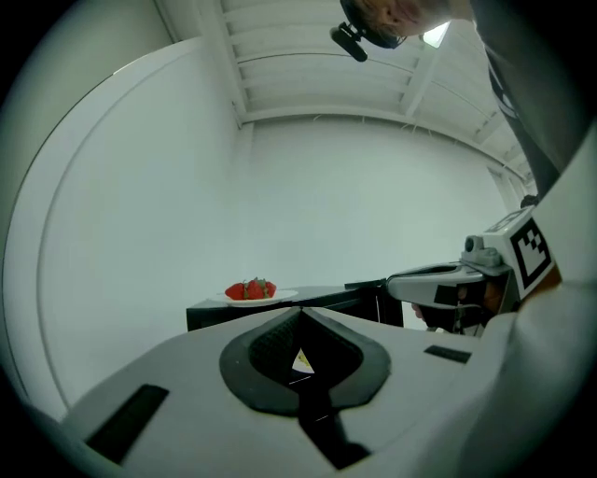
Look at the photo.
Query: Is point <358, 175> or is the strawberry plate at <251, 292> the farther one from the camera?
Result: point <358, 175>
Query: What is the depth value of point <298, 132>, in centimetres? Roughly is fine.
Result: About 125 centimetres from the camera.
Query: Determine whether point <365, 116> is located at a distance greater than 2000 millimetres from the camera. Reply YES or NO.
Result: NO.
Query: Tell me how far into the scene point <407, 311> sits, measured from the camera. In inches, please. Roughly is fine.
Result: Roughly 35 inches.
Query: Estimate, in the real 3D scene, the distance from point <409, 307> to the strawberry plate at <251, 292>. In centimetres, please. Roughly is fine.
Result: Around 125 centimetres, point to point.
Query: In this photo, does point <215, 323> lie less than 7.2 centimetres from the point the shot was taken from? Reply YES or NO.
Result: NO.
